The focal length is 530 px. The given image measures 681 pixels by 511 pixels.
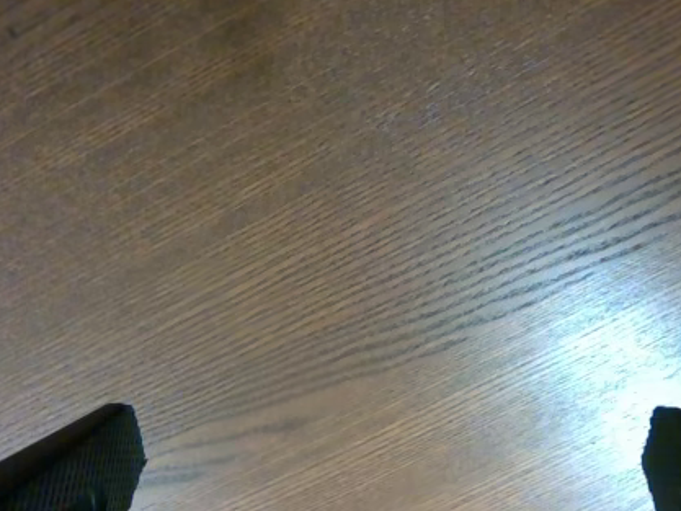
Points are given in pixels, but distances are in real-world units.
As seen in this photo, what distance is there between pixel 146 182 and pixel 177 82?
0.04 metres

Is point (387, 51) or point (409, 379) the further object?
point (409, 379)

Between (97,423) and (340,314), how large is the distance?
0.13 m

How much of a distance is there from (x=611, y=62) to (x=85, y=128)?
0.19 metres

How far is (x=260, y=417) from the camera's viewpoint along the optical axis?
0.23 meters

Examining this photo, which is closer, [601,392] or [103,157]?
[103,157]

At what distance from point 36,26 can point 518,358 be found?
0.704 ft

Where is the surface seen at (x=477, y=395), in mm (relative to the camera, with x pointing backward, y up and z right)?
(-225, -60, 59)

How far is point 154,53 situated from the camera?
181mm

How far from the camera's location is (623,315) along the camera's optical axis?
0.698ft

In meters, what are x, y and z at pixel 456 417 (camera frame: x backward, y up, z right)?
(-0.228, -0.070, 0.051)

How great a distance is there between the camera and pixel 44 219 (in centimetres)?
20.0

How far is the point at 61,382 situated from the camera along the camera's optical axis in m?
0.22

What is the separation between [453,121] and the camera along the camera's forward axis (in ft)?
0.62

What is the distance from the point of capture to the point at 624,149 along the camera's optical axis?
0.625 feet

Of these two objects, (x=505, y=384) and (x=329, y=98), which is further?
(x=505, y=384)

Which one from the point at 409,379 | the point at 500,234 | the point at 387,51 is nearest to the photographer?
the point at 387,51

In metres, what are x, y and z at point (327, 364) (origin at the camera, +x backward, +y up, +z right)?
(-0.220, -0.045, -0.005)

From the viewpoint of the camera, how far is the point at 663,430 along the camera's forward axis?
8.5 cm

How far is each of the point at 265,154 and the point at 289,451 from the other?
0.13 meters

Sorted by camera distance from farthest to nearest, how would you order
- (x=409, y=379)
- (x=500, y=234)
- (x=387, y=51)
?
(x=409, y=379) > (x=500, y=234) > (x=387, y=51)

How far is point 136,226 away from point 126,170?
0.02 metres

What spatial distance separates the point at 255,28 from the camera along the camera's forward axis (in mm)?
178
